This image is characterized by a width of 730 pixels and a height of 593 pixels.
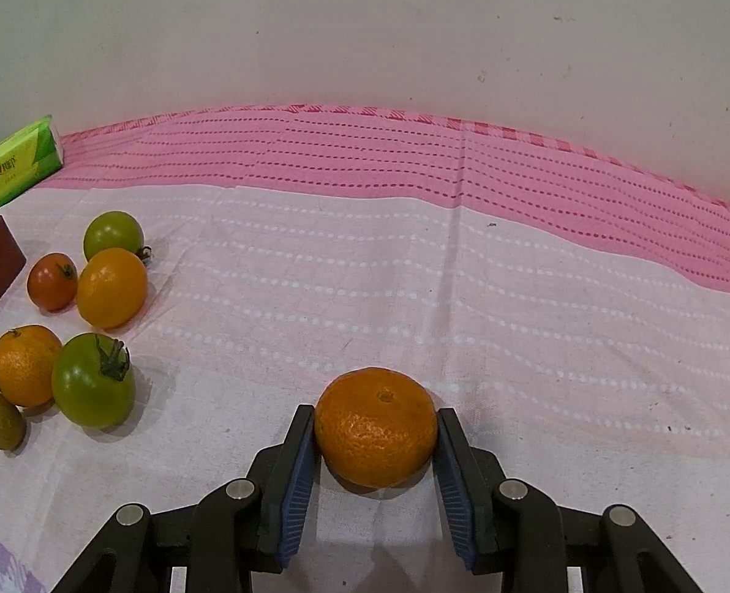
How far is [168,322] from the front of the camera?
0.515 ft

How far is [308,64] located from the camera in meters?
0.307

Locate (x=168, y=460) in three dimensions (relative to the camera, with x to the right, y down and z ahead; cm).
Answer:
(-7.1, 5.8, 11.4)

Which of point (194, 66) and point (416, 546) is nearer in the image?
point (416, 546)

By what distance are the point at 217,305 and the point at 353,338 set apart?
65 mm

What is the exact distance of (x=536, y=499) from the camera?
6.8 cm

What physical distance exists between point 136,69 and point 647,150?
1.825 feet

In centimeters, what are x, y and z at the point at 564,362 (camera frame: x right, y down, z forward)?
(8.4, 2.7, 14.2)

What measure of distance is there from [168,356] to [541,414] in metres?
0.153

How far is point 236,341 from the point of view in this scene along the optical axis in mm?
150

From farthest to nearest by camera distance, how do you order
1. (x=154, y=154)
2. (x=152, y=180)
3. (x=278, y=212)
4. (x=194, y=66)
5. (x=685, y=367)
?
(x=194, y=66) → (x=154, y=154) → (x=152, y=180) → (x=278, y=212) → (x=685, y=367)

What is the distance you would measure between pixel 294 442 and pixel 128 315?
0.365 feet

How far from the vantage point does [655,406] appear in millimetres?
124

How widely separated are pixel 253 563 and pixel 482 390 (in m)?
0.101

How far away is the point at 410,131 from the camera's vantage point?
11.45 inches

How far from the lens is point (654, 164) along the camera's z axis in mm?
279

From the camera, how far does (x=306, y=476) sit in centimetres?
9.2

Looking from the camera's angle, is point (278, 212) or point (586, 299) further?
point (278, 212)

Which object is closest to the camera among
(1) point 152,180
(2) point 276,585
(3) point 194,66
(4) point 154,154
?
(2) point 276,585

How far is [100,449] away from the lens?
113 mm

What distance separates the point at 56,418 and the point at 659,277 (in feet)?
1.085

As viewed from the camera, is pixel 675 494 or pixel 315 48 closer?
pixel 675 494

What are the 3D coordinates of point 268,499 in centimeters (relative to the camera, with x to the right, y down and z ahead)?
(-2.1, 4.4, 7.2)
